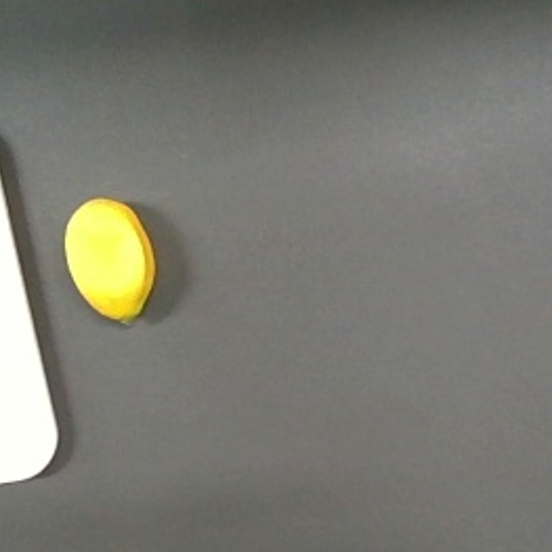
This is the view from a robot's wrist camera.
object width the yellow lemon:
0.055 m
the yellow lemon longest dimension:
0.086 m
depth of the yellow lemon:
0.551 m
